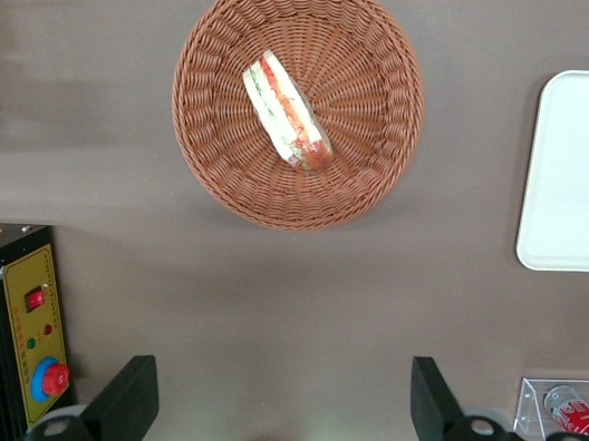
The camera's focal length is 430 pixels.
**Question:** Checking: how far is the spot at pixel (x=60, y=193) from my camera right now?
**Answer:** around 609 mm

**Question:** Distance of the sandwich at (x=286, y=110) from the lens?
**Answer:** around 466 mm

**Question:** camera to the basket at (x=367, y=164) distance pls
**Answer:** around 553 mm

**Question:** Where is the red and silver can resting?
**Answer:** The can is in a clear container at the lower right.

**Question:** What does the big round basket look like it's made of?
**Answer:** Woven wicker

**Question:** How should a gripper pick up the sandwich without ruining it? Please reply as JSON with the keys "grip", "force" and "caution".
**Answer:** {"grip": "across the narrow sides, near the middle", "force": "gentle", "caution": "avoid squashing the soft bread or squeezing out the filling"}

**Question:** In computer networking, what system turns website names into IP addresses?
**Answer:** DNS, the Domain Name System

